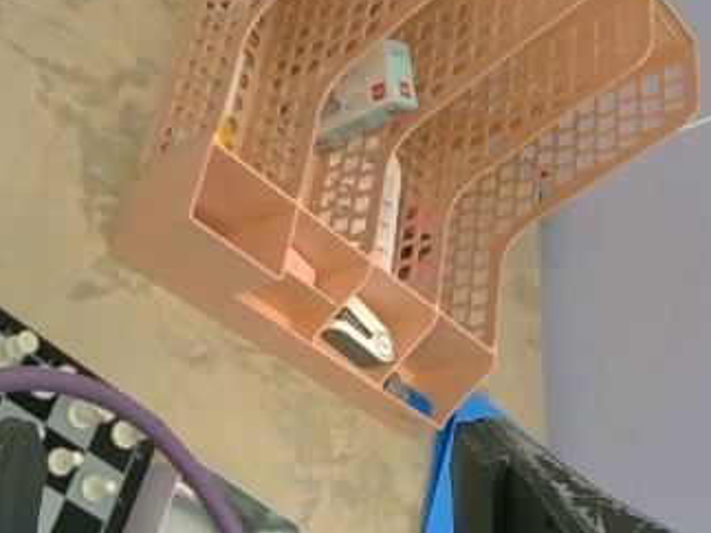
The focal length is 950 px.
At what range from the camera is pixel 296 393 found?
74.4 cm

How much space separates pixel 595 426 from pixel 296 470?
0.430m

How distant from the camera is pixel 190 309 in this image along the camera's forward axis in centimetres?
68.3

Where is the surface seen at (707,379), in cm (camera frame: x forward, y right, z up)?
(95.8, 35.0, -11.3)

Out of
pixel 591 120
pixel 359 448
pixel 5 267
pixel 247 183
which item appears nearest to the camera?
pixel 5 267

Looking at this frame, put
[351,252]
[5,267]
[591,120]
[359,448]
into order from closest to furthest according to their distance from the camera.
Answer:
[5,267] < [351,252] < [359,448] < [591,120]

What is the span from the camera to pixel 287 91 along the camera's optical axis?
0.801m

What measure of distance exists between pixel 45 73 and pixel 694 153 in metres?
0.715

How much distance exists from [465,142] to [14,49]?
0.464 meters

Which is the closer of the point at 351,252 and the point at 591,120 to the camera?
the point at 351,252

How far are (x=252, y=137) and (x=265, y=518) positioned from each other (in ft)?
1.003

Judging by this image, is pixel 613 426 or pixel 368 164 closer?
pixel 368 164

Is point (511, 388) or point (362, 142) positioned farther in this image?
point (511, 388)

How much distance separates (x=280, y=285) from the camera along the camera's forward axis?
694 mm

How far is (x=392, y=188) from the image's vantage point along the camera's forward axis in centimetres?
84.7

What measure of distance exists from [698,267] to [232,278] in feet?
1.873

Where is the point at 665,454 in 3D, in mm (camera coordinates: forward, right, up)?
(964, 311, -190)

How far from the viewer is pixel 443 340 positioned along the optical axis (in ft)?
2.567

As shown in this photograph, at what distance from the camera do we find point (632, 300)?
1.047 meters

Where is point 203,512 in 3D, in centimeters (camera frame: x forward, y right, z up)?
(64.2, -10.5, -16.8)

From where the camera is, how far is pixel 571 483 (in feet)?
0.377

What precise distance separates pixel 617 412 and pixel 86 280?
618 millimetres

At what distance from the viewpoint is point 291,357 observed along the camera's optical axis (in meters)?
0.734
